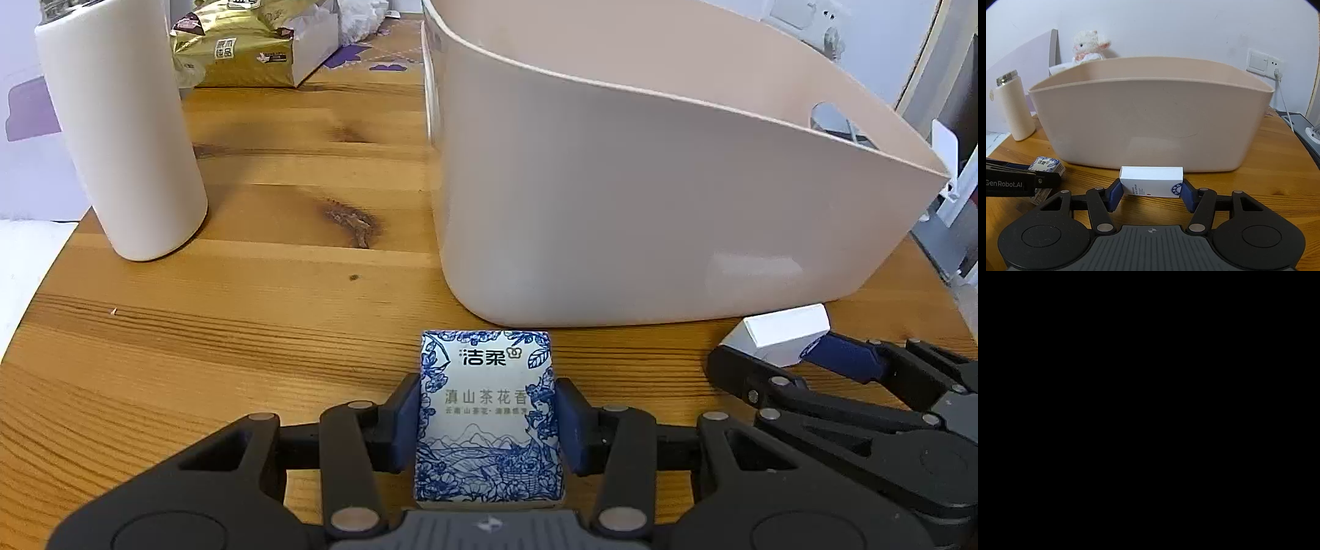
Prompt: Please estimate how far the small white box near [1151, 181] lies from the wall socket near [1263, 63].
Response: 58.0 cm

Prompt: Estimate the distance from the camera to the small white box near [1151, 181].
Response: 12.3 cm

Prompt: Estimate depth: the pack near [1046, 165].
Response: 15.2 cm

Prompt: Depth estimate for the wall socket near [1263, 63], please.
Response: 39.1 cm

